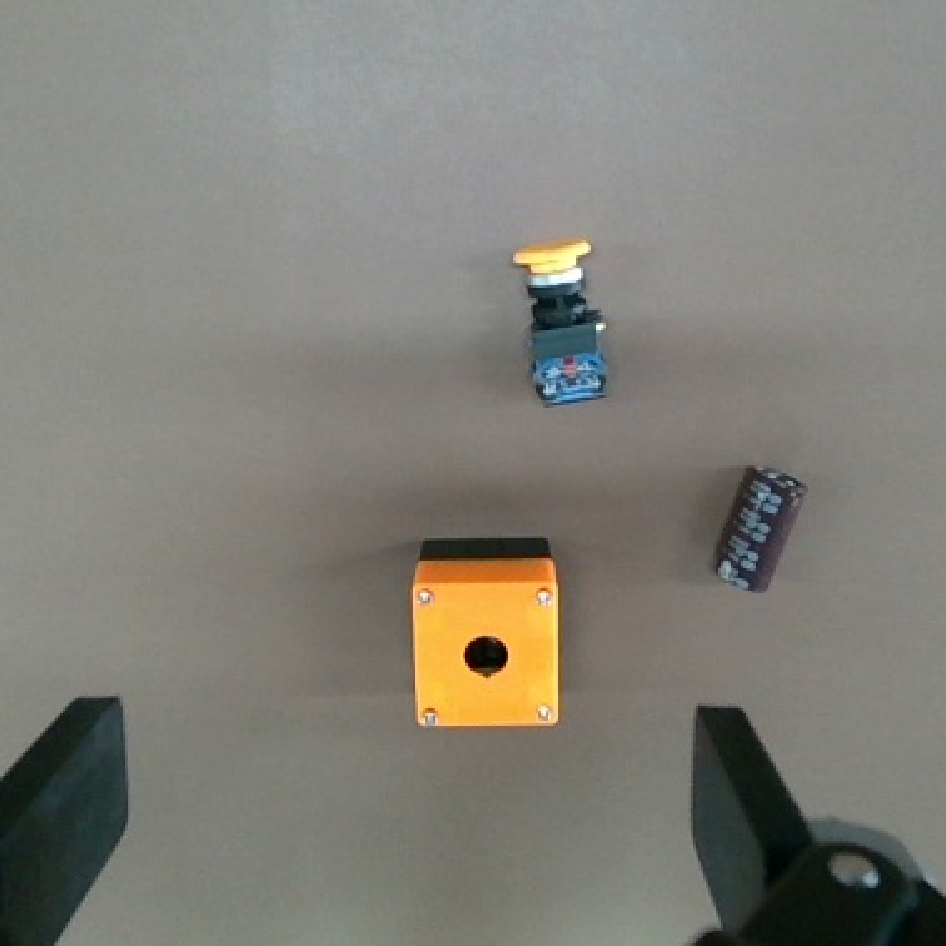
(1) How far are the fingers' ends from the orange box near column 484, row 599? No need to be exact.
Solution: 32 cm
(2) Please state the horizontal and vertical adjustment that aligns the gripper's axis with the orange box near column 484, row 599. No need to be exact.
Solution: right: 1 cm; down: 9 cm
